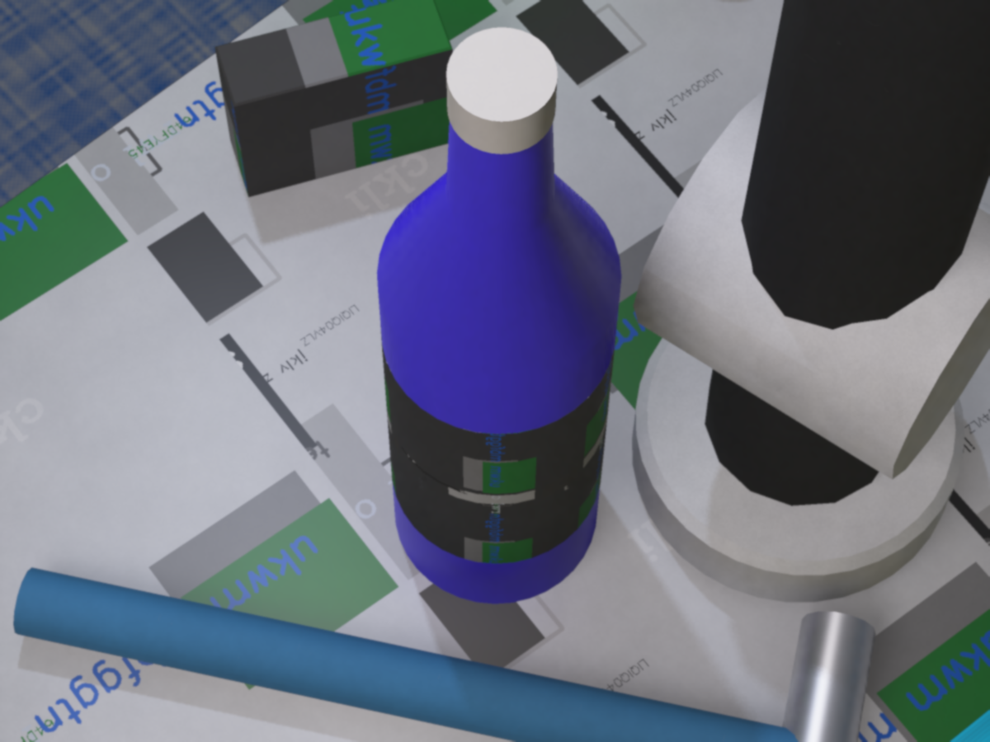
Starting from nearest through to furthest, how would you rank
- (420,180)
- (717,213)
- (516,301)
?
(516,301)
(717,213)
(420,180)

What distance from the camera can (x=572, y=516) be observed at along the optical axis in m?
0.914

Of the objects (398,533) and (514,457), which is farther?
(398,533)

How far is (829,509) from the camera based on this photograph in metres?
0.939

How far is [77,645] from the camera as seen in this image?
938 millimetres

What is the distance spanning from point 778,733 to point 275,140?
297 millimetres

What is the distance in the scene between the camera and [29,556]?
96.7 cm

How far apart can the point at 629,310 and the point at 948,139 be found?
30.8 centimetres

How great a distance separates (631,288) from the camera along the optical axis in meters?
1.018

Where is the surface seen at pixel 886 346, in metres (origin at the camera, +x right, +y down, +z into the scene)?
(0.121, -0.008, 0.809)

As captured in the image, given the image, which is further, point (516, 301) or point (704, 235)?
point (704, 235)

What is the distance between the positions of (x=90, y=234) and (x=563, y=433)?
0.271 metres

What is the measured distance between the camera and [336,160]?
40.53 inches

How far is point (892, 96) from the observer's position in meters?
0.696

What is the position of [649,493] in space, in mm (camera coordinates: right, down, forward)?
(57, 45, 957)

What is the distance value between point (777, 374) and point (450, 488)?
118mm

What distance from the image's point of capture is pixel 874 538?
3.065 ft

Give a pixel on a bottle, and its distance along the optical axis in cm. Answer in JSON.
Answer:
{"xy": [498, 340], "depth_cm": 78.1}
